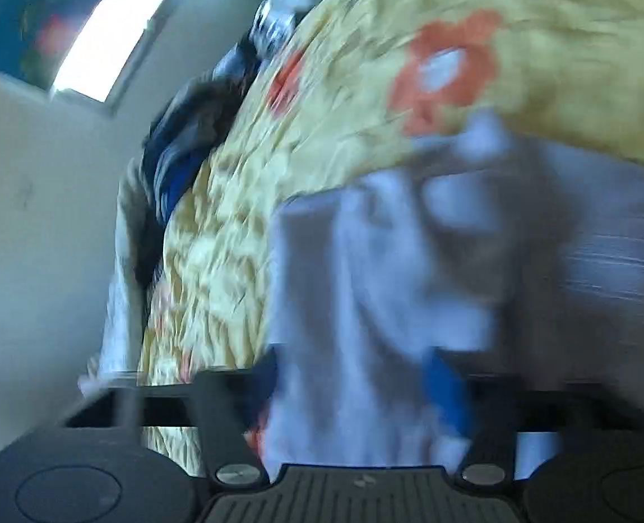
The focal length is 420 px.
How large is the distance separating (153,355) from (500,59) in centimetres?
70.0

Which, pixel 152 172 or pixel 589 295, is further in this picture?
pixel 152 172

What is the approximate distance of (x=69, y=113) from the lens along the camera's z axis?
1.742 m

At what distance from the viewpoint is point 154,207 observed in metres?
0.843

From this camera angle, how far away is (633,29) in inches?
4.65

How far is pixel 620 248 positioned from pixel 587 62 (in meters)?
0.091

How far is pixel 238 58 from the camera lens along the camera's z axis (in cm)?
106.8

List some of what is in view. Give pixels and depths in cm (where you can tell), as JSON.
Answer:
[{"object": "bedspread", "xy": [565, 19], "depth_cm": 15.2}, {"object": "garment", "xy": [368, 272]}]

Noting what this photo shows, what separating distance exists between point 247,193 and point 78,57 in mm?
1998

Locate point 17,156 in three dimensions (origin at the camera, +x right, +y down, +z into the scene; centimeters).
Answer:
(-155.8, -51.5, 164.9)

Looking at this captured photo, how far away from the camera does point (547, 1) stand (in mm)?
164

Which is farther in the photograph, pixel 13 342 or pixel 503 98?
pixel 13 342

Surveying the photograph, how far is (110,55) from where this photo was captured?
70.83 inches

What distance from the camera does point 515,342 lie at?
11.9cm

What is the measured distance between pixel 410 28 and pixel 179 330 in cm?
45.8

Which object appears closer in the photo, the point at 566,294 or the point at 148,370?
the point at 566,294

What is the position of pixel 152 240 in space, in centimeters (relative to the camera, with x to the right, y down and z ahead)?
(-43.9, -5.3, 101.3)

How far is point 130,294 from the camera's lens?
0.992 meters
